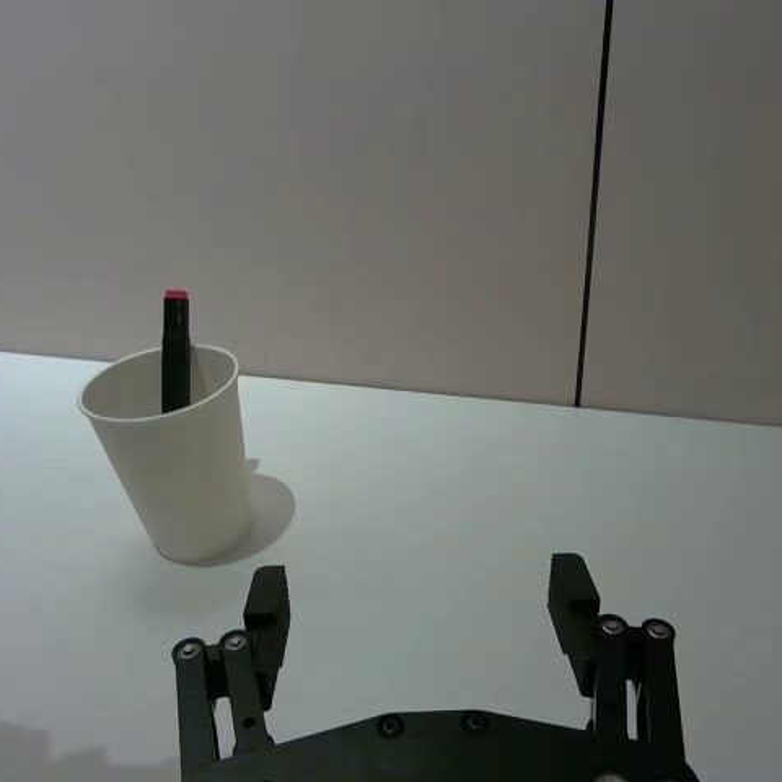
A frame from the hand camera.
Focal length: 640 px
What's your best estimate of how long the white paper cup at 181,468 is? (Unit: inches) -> Measured along its longest side, the white paper cup at 181,468 is about 5.1 in.
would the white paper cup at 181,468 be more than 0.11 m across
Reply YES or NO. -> NO
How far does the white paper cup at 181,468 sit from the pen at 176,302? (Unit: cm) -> Measured in 3D, the distance from the pen at 176,302 to the white paper cup at 181,468 is 10.6 cm.
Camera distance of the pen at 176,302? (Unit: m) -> In this image, the depth of the pen at 176,302 is roughly 0.393 m.
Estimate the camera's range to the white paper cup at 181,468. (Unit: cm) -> In this image, the depth of the white paper cup at 181,468 is roughly 35.3 cm.
